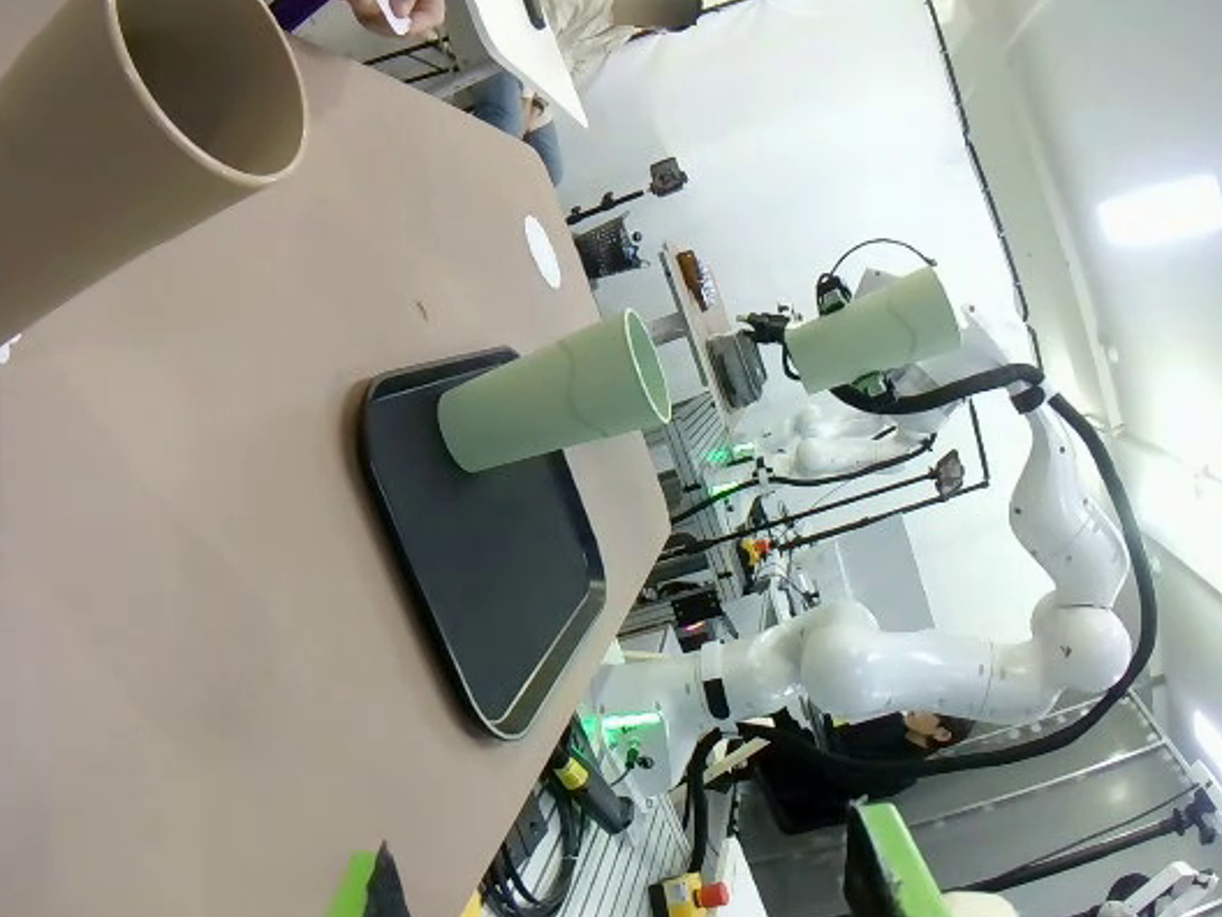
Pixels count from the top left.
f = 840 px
teleop here, will the mint cup at pixel (591,387) fit between the pads at 3.3 centimetres open? Yes or no?
no
Along whichever side is longest, how long is the mint cup at pixel (591,387)?
Estimated 16.7 centimetres.
Which is closest to the camera between the tan-brown cup at pixel (149,109) and the bright ceiling light at pixel (1179,209)?
The tan-brown cup is closer to the camera.
